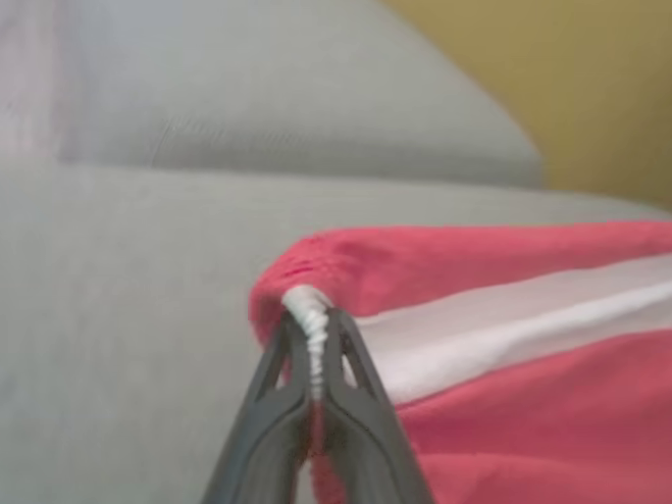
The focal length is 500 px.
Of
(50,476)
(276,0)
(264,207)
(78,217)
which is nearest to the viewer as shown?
(50,476)

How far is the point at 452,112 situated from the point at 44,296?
1.819 feet

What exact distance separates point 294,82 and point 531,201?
0.270 m

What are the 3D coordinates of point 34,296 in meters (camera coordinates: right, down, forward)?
(-0.126, 0.018, 0.200)

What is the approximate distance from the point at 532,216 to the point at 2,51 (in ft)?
3.989

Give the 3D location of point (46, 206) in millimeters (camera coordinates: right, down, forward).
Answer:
(-149, -23, 250)

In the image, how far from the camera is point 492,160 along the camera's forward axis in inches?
25.40

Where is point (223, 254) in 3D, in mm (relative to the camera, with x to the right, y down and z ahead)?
(-59, 1, 261)

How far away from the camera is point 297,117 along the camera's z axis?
51.1 cm

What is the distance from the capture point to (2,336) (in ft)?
0.594

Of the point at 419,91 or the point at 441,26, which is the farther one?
the point at 441,26

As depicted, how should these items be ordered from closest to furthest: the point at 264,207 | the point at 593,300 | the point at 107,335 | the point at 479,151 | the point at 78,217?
the point at 593,300
the point at 107,335
the point at 78,217
the point at 264,207
the point at 479,151

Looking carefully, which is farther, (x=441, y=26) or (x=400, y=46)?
(x=441, y=26)

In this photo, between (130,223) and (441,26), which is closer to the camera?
(130,223)

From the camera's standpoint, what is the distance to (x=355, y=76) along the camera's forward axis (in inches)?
23.61

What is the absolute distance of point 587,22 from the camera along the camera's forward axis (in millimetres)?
715

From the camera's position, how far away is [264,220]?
11.74 inches

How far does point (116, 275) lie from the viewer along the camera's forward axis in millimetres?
224

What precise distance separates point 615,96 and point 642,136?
0.064 m

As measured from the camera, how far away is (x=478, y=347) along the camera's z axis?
0.514 ft

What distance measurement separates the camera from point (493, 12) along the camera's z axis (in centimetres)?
85.9

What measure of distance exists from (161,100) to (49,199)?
0.799ft
